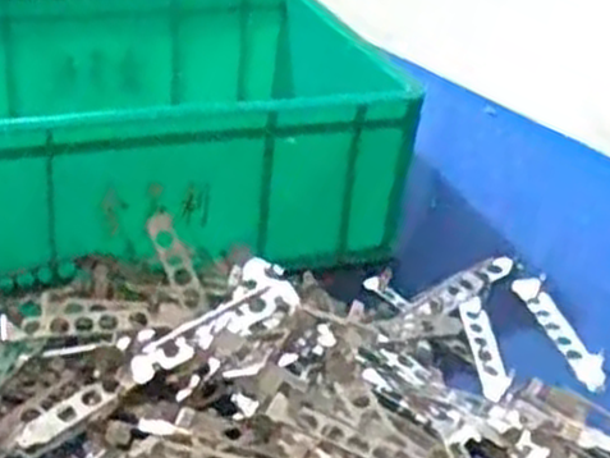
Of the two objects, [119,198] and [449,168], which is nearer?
[119,198]

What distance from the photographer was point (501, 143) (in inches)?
41.63

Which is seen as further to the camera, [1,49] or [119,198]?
[1,49]

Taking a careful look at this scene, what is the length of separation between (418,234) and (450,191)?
0.086 meters

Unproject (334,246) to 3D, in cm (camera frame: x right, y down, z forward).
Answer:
(2.3, 1.4, 79.3)

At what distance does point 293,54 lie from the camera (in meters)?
0.958

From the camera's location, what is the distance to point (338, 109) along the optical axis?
74.0 centimetres

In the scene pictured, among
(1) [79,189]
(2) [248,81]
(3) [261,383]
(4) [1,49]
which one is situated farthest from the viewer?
(2) [248,81]

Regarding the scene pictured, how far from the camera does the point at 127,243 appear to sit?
2.358 feet

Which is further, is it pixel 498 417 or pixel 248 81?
pixel 248 81

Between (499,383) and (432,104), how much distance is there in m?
0.496

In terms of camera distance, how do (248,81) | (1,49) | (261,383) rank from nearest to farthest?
1. (261,383)
2. (1,49)
3. (248,81)

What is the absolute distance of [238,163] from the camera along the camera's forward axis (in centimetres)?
73.2

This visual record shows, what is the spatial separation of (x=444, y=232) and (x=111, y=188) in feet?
1.002

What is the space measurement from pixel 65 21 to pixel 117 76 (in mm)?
75

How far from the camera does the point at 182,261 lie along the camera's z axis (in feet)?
2.223

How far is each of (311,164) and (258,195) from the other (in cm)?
4.5

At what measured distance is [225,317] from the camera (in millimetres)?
621

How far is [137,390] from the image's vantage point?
609 mm

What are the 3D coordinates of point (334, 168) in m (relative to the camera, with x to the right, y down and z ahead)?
(0.022, -0.046, 0.763)

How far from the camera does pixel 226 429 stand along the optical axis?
601mm

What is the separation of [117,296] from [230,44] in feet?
1.335

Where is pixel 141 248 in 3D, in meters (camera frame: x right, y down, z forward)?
(-0.119, 0.014, 0.725)
